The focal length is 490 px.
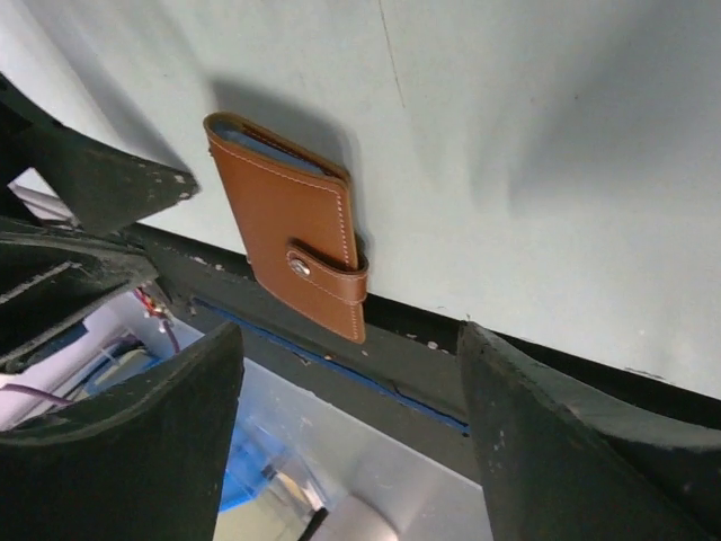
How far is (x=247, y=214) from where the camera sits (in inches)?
8.83

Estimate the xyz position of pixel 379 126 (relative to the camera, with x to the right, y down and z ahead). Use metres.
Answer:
(0.006, -0.046, 0.157)

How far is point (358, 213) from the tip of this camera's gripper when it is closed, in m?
0.06

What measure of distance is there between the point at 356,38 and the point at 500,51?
0.04m

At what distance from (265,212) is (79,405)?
0.459 ft

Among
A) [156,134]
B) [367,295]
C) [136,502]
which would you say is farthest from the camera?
[156,134]

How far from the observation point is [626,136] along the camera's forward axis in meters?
0.11

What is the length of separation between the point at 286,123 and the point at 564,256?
0.365 feet

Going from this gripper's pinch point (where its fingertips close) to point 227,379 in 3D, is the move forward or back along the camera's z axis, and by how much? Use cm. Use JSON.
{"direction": "back", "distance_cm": 2.6}

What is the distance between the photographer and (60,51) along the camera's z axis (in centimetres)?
27.4

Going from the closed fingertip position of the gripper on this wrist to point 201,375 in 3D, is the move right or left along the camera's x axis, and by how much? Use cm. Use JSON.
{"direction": "left", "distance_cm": 3.1}

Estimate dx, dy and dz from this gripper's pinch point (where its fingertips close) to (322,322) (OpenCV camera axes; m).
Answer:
(-0.016, 0.009, 0.102)

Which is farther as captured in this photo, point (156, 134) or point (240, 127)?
point (156, 134)

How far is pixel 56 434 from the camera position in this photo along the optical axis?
0.195 feet

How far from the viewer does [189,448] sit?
0.10 m

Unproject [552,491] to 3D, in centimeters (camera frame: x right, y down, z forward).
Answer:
(3.1, 3.6, 7.9)

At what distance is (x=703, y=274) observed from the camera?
0.397 ft

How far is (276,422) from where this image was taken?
547mm

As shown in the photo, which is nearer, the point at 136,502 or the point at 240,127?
the point at 136,502

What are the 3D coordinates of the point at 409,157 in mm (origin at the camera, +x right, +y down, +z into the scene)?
(16, -37, 157)

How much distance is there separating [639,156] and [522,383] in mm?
61

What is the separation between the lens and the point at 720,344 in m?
0.13

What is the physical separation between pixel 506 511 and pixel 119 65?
256 millimetres

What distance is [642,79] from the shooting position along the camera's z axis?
10.1 centimetres

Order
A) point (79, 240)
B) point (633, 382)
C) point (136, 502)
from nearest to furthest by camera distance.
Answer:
point (136, 502)
point (633, 382)
point (79, 240)

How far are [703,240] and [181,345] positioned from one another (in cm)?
57.4

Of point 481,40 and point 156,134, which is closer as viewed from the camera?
point 481,40
